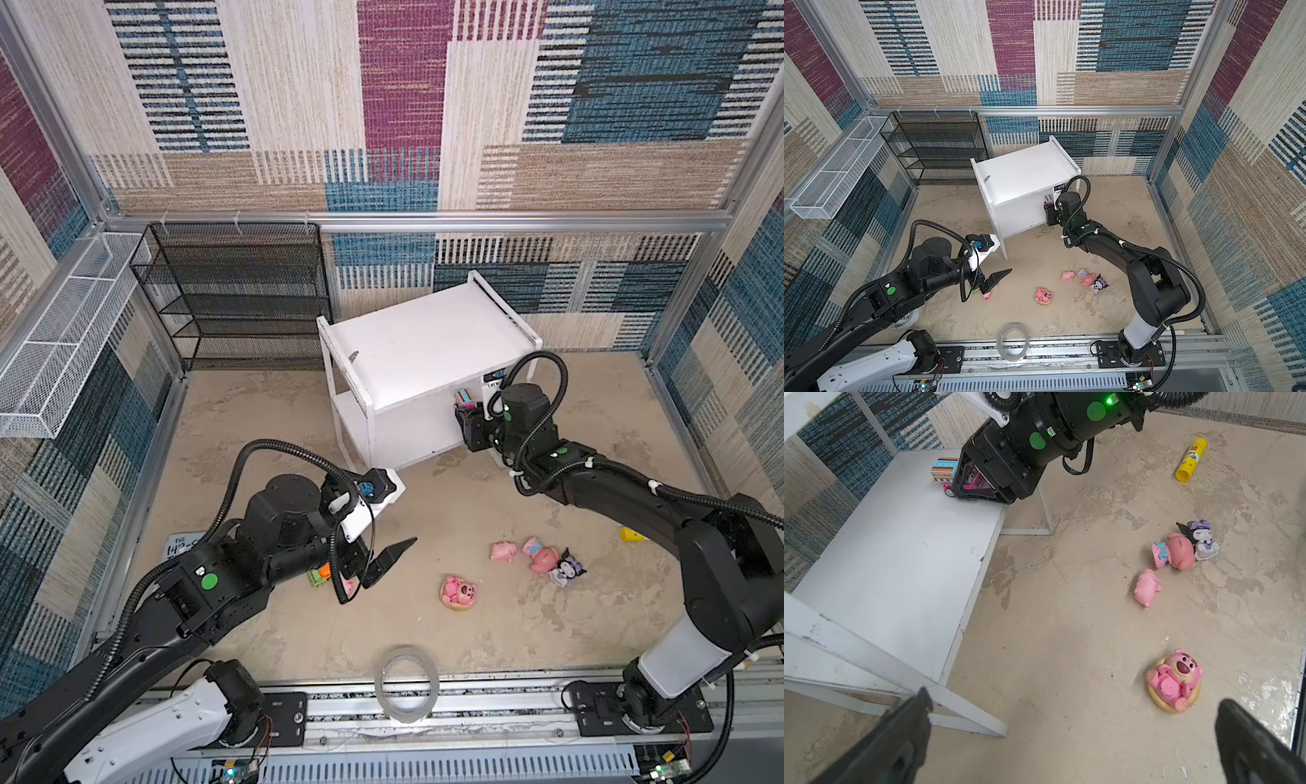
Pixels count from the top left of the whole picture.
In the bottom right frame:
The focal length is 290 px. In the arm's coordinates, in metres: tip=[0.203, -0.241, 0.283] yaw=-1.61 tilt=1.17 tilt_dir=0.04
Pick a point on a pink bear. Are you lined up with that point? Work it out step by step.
Pink bear: at (1175, 680)
Spot straight below the gripper: (1117, 780)
Error right in the picture ≈ 0.073 m
Error up in the picture ≈ 0.079 m
Picture right, in the arm's axes = (cos(yaw), sin(yaw)) = (cos(-1.61), sin(-1.61)) = (-0.039, -0.999)
Picture up, in the arm's axes = (-sin(yaw), cos(yaw)) = (0.999, -0.039)
Move = error right × picture right + error up × picture up = 0.073 × (-0.039, -0.999) + 0.079 × (0.999, -0.039) = (0.076, -0.076) m
New position = tip + move = (0.203, -0.241) + (0.076, -0.076) = (0.279, -0.317) m
Distance to move = √(0.076² + (-0.076)²) = 0.107 m
Lined up (within 0.02 m)? 0.107 ≥ 0.02, so no
